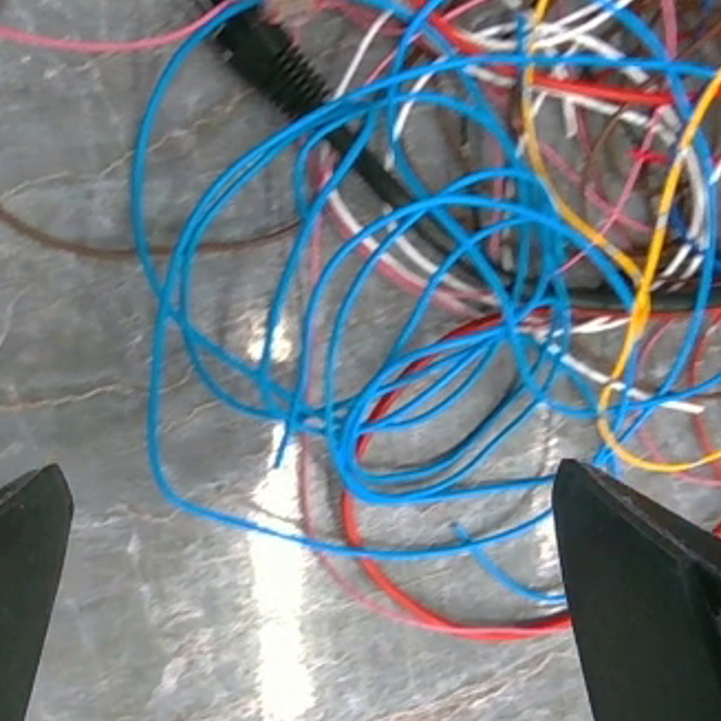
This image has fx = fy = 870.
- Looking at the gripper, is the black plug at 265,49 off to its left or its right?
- To center on the black plug at 265,49, the arm must translate left.
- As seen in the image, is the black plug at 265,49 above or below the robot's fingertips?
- In the image, the black plug at 265,49 is above the robot's fingertips.
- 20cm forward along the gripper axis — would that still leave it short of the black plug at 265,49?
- no
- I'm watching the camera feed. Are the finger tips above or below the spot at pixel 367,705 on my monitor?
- In the picture, the finger tips are above the spot at pixel 367,705.
